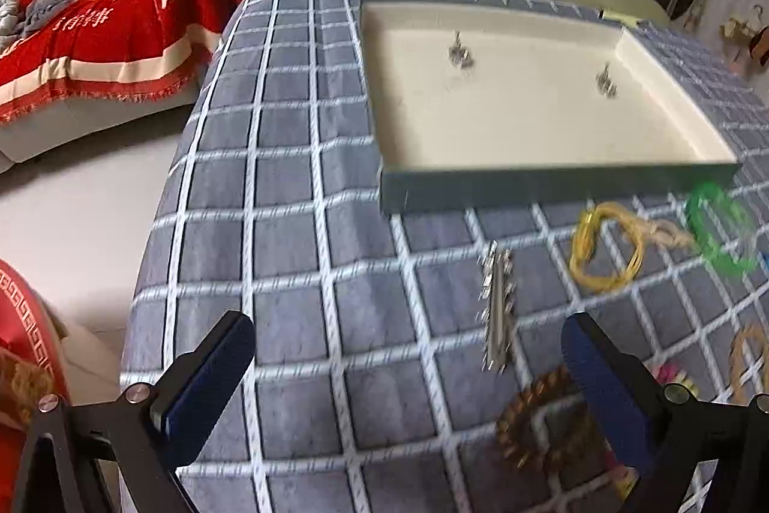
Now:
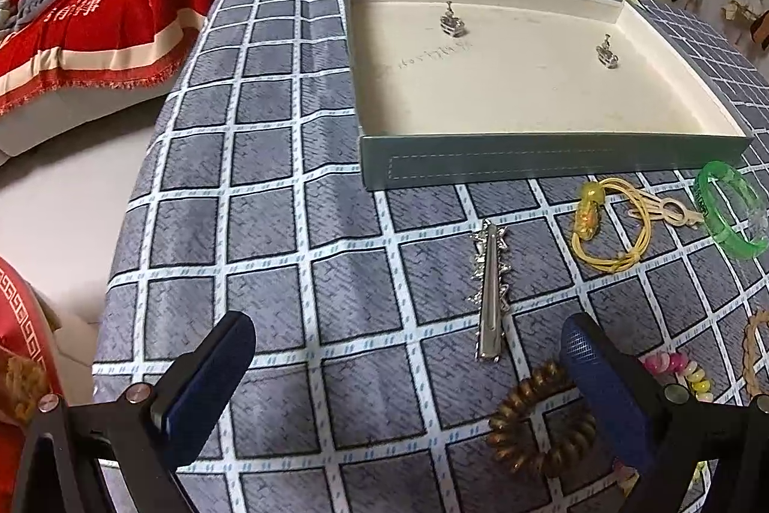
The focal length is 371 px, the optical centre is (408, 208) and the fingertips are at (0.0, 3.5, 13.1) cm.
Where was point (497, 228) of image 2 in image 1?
[503, 249]
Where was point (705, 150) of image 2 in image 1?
[697, 174]
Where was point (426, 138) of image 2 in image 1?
[439, 170]
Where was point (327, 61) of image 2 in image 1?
[342, 89]
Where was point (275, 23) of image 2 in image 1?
[291, 49]
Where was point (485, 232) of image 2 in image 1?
[492, 253]
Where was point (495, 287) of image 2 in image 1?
[501, 304]
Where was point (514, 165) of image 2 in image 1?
[518, 192]
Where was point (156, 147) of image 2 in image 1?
[180, 168]
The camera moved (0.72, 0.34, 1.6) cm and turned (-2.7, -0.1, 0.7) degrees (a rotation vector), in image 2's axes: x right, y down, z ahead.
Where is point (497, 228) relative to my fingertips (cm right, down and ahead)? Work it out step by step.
Match in image 1: (503, 249)
Lens distortion: small
With the camera's turn undone = (503, 249) rotated by (2.7, 0.1, -0.7) degrees = (504, 230)
Shift in x = 504 − 497 = 7 px, too small to triangulate
Depth ≈ 16.3 cm
Right of the camera = (x − centre x) × depth ÷ focal length = (497 − 408) × 16.3 ÷ 371 = 3.9 cm
Down from the camera = (y − centre y) × depth ÷ focal length = (228 − 208) × 16.3 ÷ 371 = 0.9 cm
Offset = (right, down, depth) − fingertips = (3.9, 0.9, 16.3) − (0.0, 3.5, 13.1) = (3.9, -2.6, 3.2) cm
If I closed now, would that point be between the fingertips? no
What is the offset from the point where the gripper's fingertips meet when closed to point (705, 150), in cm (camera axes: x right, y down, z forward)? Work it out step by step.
Match in image 1: (697, 174)
Lens distortion: too large to triangulate
Depth ≈ 18.7 cm
Right of the camera ≈ 19.9 cm
Down from the camera ≈ -3.9 cm
Offset = (right, down, depth) − fingertips = (19.9, -3.9, 18.7) − (0.0, 3.5, 13.1) = (19.9, -7.4, 5.6) cm
If I closed now, would that point be between the fingertips? no
